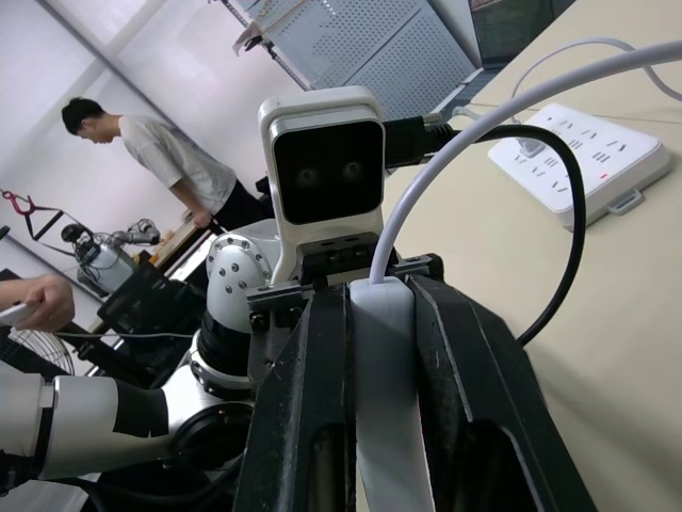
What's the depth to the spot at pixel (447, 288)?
It's 3.3 inches away.
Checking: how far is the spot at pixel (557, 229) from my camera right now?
Depth: 13.6 inches.
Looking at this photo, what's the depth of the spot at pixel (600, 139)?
I'd estimate 13.0 inches.
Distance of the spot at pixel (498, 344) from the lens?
It's roughly 2.6 inches from the lens.
